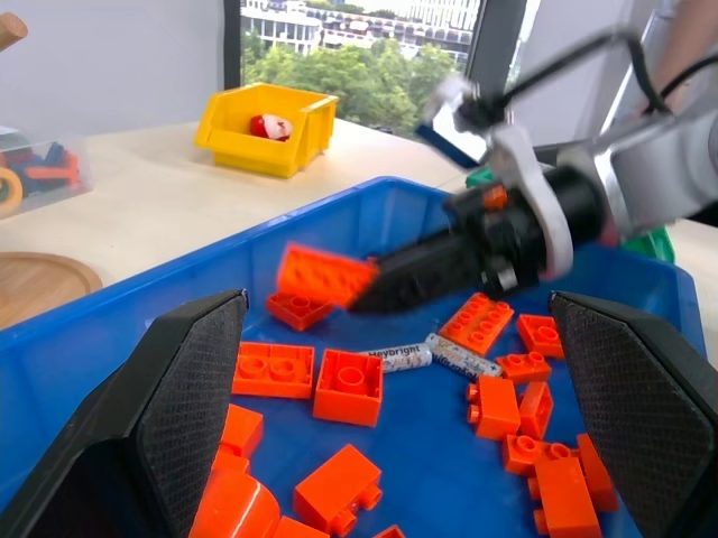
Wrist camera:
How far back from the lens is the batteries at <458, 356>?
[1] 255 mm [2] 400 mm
[1] 255 mm
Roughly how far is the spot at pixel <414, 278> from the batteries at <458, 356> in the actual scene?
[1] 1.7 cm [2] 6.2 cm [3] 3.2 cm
[2] 6.2 cm
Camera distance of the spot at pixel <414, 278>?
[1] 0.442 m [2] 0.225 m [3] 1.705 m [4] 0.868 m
[2] 0.225 m
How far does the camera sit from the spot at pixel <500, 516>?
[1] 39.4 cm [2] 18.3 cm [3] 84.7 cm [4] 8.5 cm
[2] 18.3 cm
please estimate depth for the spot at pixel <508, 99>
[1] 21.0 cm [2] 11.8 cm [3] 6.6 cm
[1] 21.0 cm
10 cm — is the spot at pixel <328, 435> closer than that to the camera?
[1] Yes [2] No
[2] No
